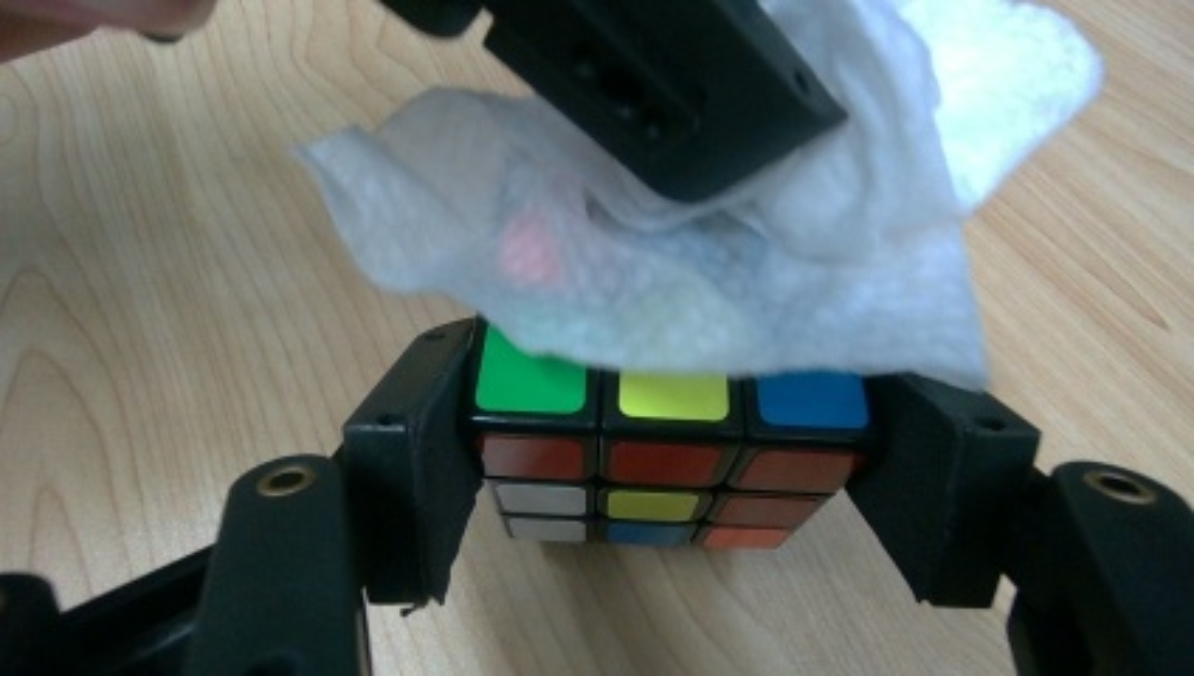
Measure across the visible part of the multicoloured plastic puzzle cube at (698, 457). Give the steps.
Actual size ~ 5.2 cm
Opposite edges: (470, 426), (847, 478)
Size in the image = sqrt((847 - 470)**2 + (478 - 426)**2) = 381 px
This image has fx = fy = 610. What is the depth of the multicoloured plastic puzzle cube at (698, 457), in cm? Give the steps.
Depth = focal length * actual size / size in the image = 610 * 5.2 / 381 = 8.3 cm
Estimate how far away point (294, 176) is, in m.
0.187
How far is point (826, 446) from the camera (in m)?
0.078
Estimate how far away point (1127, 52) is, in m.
0.245
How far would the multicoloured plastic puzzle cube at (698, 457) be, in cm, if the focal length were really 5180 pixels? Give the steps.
Depth = focal length * actual size / size in the image = 5180 * 5.2 / 381 = 70.7 cm
